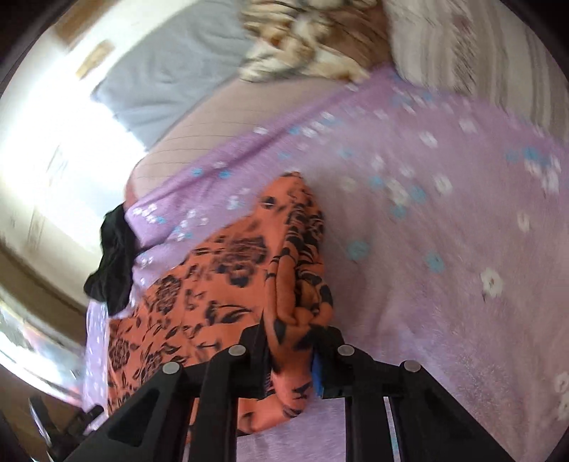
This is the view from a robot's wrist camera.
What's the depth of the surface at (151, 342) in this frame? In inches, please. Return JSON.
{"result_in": 9.9}
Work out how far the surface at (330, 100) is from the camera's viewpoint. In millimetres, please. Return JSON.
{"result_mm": 397}
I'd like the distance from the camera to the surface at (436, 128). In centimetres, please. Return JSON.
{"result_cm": 21.9}
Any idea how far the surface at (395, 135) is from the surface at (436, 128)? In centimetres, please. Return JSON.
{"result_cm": 6.5}
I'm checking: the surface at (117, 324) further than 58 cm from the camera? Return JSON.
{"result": false}
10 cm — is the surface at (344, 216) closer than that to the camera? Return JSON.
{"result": false}
